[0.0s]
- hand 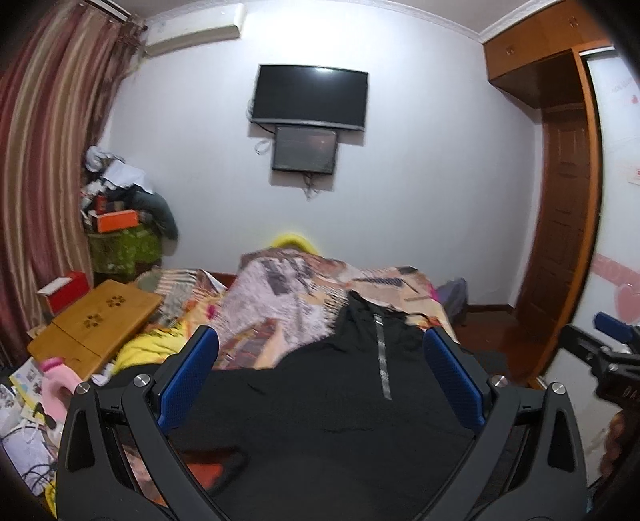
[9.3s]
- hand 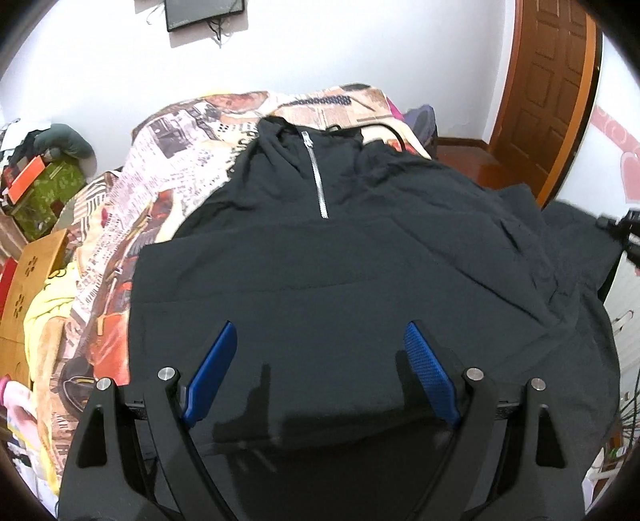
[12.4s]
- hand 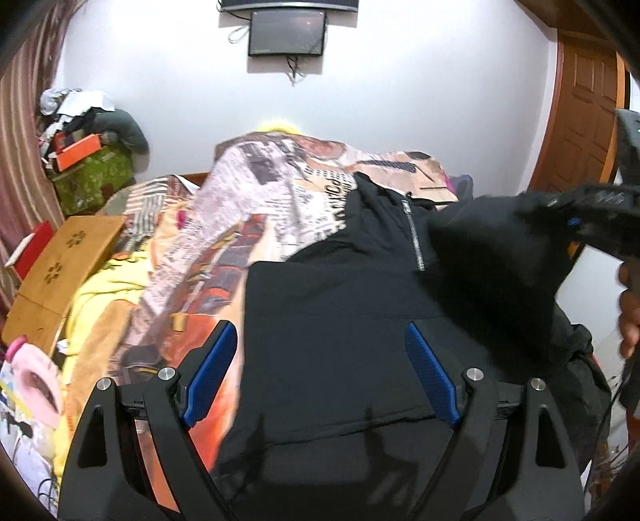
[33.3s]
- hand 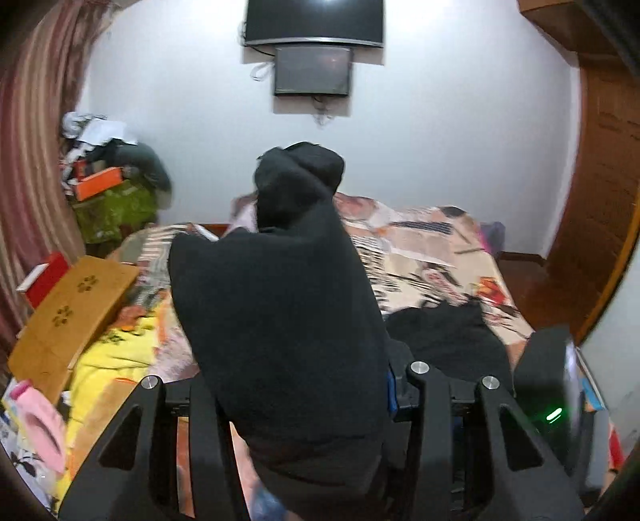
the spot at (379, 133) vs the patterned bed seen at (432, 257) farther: The spot at (379, 133).
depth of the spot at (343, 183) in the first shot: 1.53 m.
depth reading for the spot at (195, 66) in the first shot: 1.21 m.
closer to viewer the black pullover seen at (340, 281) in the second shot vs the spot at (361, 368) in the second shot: The spot at (361, 368) in the second shot.
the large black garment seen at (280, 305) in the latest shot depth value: 0.07 m.
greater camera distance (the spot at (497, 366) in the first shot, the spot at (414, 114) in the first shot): The spot at (414, 114) in the first shot.
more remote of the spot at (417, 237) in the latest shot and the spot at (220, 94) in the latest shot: The spot at (220, 94) in the latest shot.
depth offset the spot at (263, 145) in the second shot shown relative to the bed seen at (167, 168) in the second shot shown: -0.10 m.
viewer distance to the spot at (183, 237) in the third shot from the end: 0.26 m.
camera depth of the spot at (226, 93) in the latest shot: 1.05 m.
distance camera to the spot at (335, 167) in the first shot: 1.49 m.
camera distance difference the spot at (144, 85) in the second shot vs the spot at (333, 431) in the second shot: 0.67 m.
